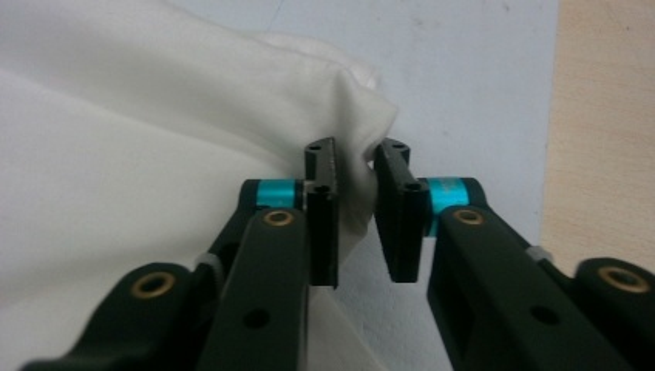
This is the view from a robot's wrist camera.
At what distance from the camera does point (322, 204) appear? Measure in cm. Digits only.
7
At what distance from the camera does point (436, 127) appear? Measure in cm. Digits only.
13
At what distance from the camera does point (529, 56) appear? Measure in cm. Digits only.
15
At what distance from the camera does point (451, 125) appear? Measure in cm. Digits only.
13
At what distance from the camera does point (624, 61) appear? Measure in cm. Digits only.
16
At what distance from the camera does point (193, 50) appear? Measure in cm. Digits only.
12
